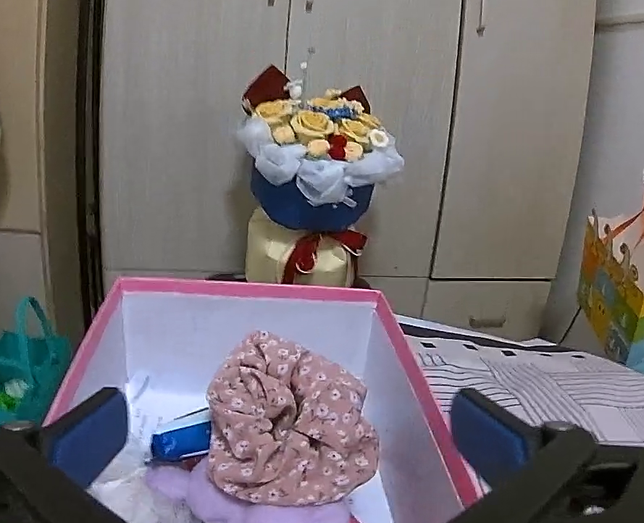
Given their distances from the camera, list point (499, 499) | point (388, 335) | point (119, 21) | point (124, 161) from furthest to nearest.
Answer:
point (124, 161) > point (119, 21) > point (388, 335) > point (499, 499)

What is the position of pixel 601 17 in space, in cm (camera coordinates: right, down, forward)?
(68.8, -58.9, 109.1)

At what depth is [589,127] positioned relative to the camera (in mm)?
1165

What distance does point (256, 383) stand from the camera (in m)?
0.290

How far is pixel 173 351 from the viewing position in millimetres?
419

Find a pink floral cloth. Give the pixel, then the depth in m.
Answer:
[289, 422], 0.286 m

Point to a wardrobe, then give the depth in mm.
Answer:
(350, 38), 991 mm

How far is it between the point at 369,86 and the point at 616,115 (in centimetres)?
57.0

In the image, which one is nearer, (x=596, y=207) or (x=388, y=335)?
(x=388, y=335)

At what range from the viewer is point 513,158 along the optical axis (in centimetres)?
113.6

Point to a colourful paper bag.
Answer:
(633, 306)

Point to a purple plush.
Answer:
(249, 509)

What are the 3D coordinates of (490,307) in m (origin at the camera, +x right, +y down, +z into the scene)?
(0.407, 0.109, 1.265)

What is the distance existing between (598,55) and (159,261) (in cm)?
112.6

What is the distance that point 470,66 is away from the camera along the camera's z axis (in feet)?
3.437

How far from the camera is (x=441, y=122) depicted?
42.52 inches

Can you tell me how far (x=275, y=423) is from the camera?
0.930 ft

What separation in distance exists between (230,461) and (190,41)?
2.868 feet

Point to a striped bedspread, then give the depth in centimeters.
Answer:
(532, 393), 50.9 centimeters

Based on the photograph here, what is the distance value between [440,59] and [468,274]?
48.8cm

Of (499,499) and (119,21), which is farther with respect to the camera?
(119,21)

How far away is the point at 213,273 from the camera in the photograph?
3.644ft

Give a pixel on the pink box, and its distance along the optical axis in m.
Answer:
(240, 292), 0.408 m
